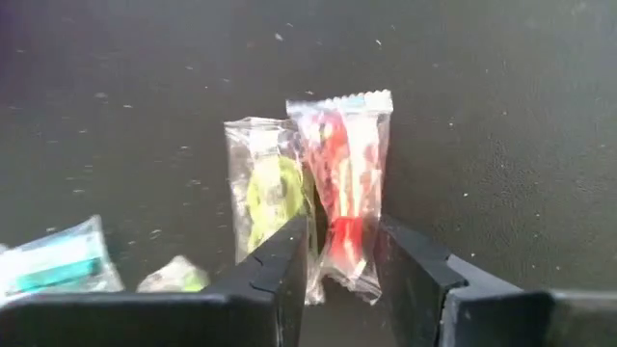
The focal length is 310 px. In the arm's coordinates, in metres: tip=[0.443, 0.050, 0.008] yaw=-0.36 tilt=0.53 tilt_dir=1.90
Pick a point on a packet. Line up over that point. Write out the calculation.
Packet: pixel (271, 179)
Where the gripper would land: (344, 226)
Error right in the picture ~ -0.024 m
Error up in the picture ~ 0.016 m
Picture right, in the arm's axes = (cos(yaw), sin(yaw)) = (cos(-0.36), sin(-0.36)) = (0.936, -0.352)
Picture up, in the arm's axes = (-sin(yaw), cos(yaw)) = (0.352, 0.936)
Move = error right * picture right + error up * picture up = -0.024 * (0.936, -0.352) + 0.016 * (0.352, 0.936) = (-0.017, 0.023) m
Goal = tip + move = (0.443, 0.050) + (-0.017, 0.023) = (0.426, 0.073) m
Length of the move = sqrt((-0.017)**2 + 0.023**2) = 0.029 m
Lined up before the move (within 0.02 m)? 0.029 >= 0.02, so no
